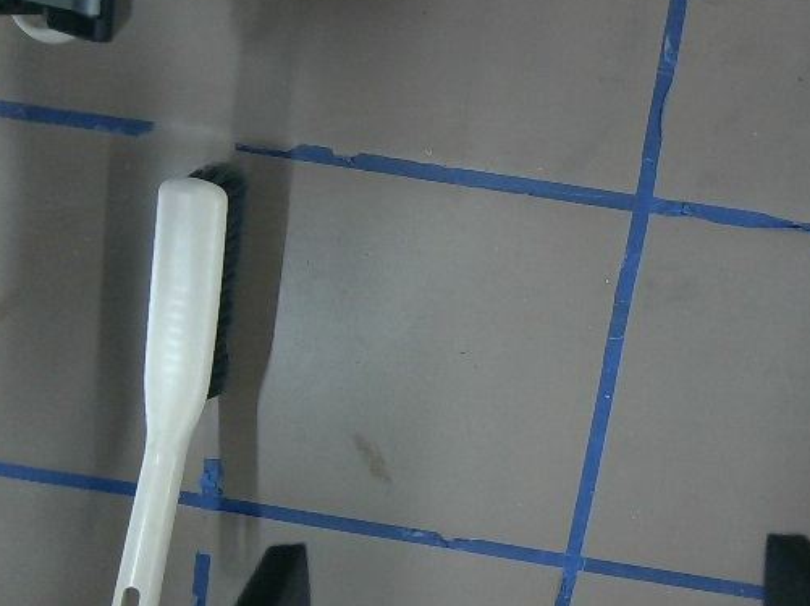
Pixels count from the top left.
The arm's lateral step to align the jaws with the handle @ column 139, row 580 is 20 centimeters to the left.
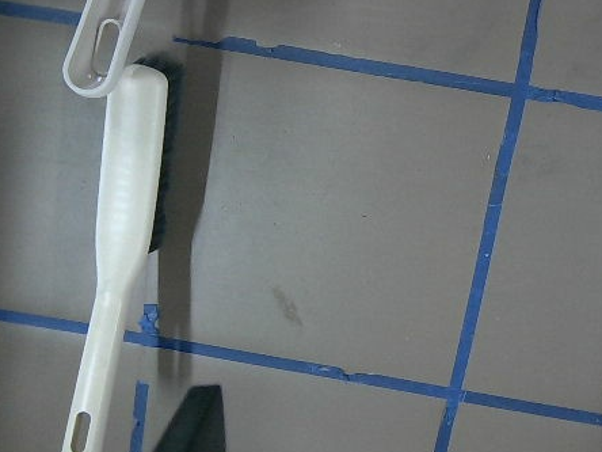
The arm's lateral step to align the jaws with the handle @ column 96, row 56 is 17 centimeters to the left.
